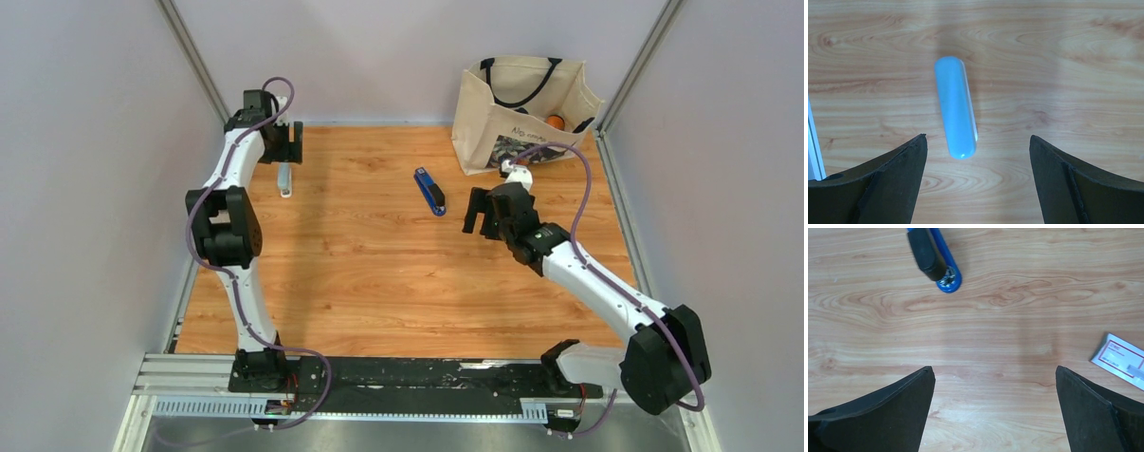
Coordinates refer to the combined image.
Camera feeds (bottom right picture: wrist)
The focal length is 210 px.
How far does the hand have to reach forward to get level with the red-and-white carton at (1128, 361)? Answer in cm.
Still 6.0 cm.
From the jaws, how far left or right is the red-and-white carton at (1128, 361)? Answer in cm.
Just about 15.8 cm right.
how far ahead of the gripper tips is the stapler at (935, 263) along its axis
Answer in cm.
Something like 14.4 cm.
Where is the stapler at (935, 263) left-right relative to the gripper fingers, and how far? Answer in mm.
About 62 mm left, I think.
